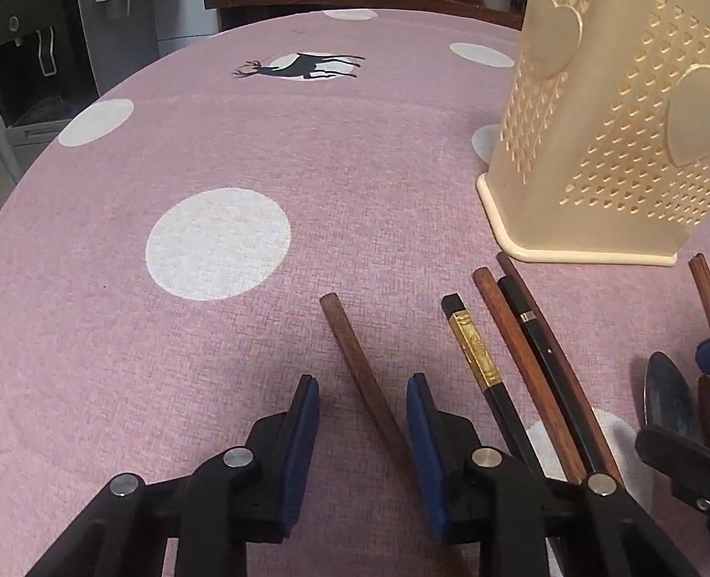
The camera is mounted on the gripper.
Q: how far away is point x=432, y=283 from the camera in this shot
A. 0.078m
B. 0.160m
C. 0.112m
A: B
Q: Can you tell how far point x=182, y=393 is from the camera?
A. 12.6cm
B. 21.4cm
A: A
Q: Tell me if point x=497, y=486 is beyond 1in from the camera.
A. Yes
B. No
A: A
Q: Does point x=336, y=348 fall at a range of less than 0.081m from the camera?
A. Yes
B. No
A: B
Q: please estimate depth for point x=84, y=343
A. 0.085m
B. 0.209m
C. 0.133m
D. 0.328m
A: C
